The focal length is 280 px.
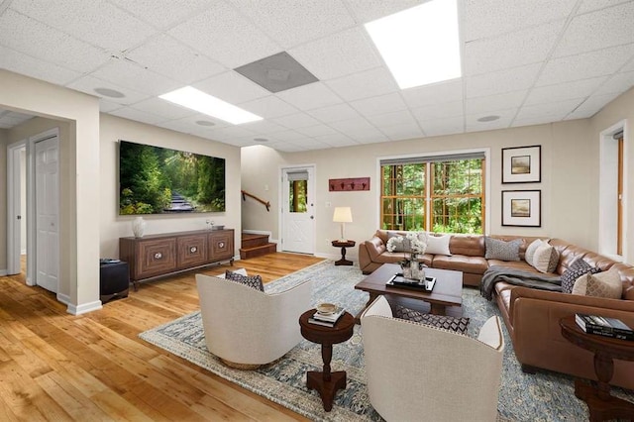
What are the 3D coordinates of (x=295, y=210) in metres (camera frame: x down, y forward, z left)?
(-0.01, 7.20, 0.55)

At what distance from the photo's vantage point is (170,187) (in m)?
4.90

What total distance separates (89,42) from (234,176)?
4.10 metres

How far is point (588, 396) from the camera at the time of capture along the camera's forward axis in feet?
5.72

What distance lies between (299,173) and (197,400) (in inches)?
224

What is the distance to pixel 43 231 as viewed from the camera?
409 centimetres

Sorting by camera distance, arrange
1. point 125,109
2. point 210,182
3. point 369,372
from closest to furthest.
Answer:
1. point 369,372
2. point 125,109
3. point 210,182

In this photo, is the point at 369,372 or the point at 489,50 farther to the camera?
the point at 489,50

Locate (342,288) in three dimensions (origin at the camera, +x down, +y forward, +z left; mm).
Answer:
(1184, 4219, -385)

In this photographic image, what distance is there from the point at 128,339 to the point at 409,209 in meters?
5.09

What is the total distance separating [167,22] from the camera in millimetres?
1984

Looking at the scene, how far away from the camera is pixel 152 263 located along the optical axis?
14.0 ft

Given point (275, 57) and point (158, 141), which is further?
point (158, 141)

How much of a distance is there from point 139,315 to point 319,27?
11.5 ft

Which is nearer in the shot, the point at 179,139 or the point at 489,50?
the point at 489,50

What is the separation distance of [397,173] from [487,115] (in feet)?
6.91

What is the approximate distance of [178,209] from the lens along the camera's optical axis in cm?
505

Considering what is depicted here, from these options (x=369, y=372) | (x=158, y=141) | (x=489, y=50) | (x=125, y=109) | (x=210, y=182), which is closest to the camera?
(x=369, y=372)

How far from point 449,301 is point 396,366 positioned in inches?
54.5

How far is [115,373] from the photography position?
2125mm

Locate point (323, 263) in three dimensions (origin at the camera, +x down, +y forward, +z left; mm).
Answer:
(1136, 6055, -141)

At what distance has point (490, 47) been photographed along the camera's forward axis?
89.4 inches

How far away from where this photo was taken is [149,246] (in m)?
4.24
